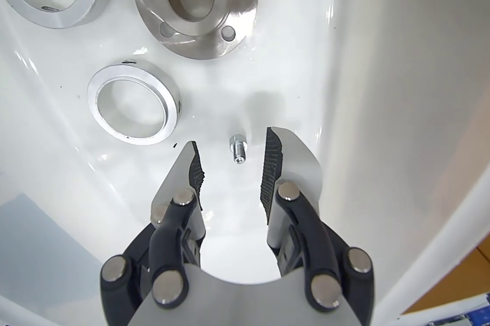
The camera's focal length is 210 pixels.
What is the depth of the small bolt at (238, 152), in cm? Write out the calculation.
Real span ≈ 2.1 cm
Endpoints: (238, 134), (238, 164)
Span in the image = 164 - 134 = 30 px
Depth = focal length * real span / span in the image = 210 * 2.1 / 30 = 14.7 cm
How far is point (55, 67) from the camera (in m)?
0.113
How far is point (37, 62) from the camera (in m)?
0.111
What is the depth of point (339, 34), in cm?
10.8
